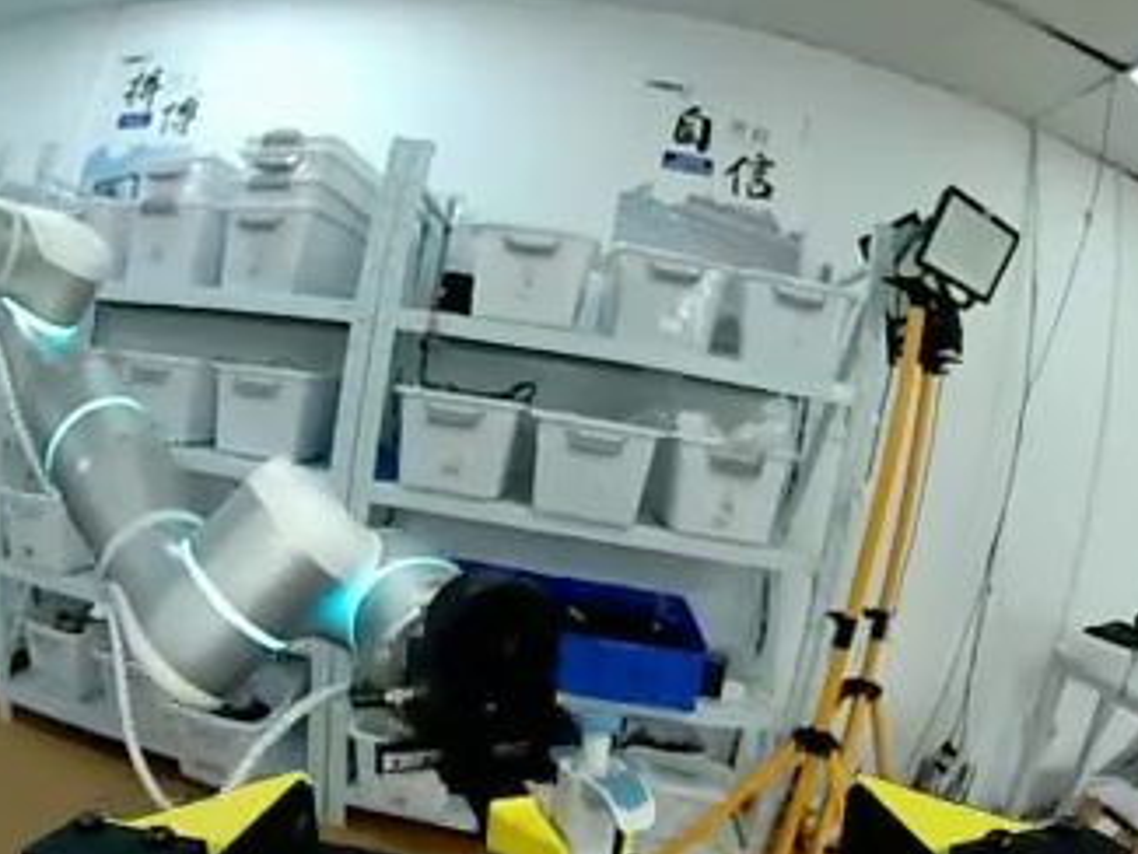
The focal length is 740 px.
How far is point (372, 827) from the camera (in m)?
1.872
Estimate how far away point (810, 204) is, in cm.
214.6
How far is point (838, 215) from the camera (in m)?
2.151
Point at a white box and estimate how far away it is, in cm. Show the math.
Position in the image: (456, 442)
Edge pixels: (401, 435), (515, 452)
Span in the image = √((515 − 401)² + (452 − 435)²) = 115 px
Physical span ≈ 26.7 cm
Depth = focal length × physical span ÷ span in the image = 740 × 26.7 ÷ 115 = 171.8 cm
